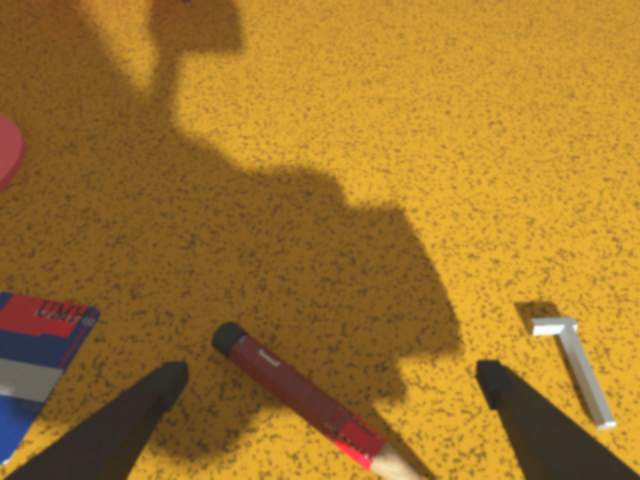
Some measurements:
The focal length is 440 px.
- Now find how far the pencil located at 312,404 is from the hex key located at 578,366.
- 92 millimeters
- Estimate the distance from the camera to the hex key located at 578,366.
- 143 millimeters
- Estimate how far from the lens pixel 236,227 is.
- 194 millimeters
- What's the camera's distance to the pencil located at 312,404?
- 133 millimeters
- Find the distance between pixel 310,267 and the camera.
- 179 millimeters
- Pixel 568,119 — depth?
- 244 millimeters
